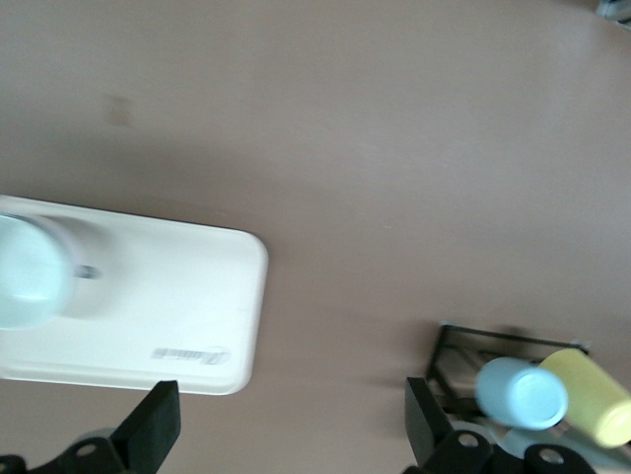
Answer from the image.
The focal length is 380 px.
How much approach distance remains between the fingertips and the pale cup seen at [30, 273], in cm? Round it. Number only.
25
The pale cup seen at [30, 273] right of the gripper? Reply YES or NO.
NO.
